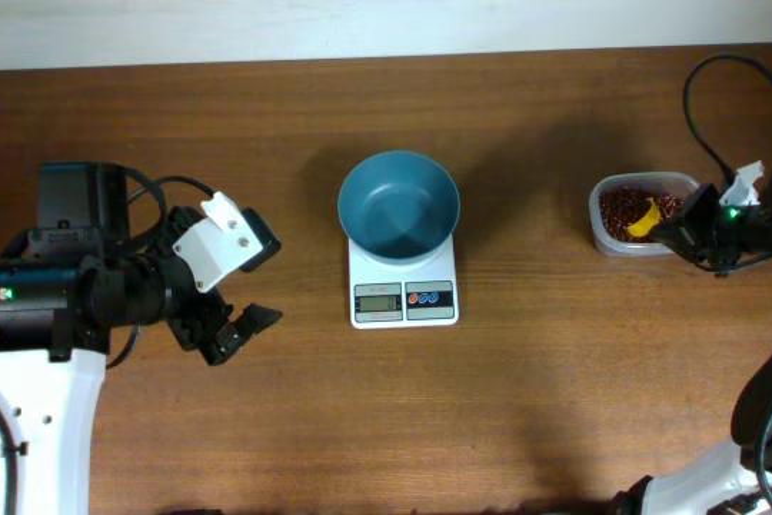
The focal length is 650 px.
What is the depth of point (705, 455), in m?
0.598
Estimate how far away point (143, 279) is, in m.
0.515
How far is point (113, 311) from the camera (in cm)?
44.6
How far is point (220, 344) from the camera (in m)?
0.579
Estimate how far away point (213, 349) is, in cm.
58.3
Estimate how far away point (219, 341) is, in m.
0.579
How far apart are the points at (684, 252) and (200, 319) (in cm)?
58.1
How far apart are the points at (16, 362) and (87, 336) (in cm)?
4.2
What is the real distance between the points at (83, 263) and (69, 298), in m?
0.027
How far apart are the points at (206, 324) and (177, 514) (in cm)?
26.4
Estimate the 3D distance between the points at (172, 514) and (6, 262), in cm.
38.6
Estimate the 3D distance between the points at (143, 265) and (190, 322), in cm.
6.9
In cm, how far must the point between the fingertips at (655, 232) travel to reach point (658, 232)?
1.8
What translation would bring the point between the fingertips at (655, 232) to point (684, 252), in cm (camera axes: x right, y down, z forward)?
0.7, 2.7, -6.9
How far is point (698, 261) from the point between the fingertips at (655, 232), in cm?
8.6
